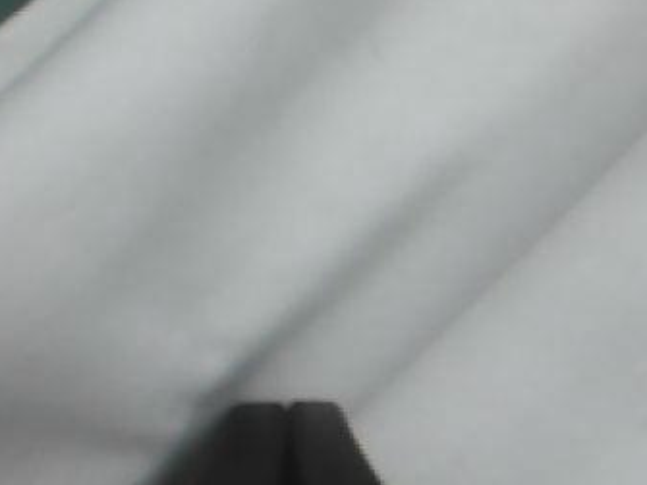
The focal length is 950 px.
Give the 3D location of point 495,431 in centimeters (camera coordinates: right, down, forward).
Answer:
(2.4, 2.7, 13.9)

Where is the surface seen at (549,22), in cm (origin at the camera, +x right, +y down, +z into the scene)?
(3.0, -2.9, 12.7)

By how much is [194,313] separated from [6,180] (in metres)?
0.027

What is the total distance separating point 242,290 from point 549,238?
51 millimetres

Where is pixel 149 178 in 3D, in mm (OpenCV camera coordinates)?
(-20, -8, 111)

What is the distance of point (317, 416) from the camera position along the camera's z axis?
0.364 feet

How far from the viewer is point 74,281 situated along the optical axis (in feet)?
0.358

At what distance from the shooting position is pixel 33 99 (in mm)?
110

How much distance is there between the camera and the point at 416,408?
0.136 meters

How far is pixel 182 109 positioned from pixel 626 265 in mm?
74

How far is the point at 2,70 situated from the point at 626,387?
0.099 meters

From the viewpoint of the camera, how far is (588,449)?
0.143 metres

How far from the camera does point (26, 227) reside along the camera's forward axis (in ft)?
0.349

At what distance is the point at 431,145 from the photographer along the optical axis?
0.404 ft

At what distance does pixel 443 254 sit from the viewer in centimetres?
12.8

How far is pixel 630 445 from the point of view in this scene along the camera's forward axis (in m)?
0.145

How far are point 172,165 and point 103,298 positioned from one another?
0.018 metres

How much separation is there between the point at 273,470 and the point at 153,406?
0.024 meters
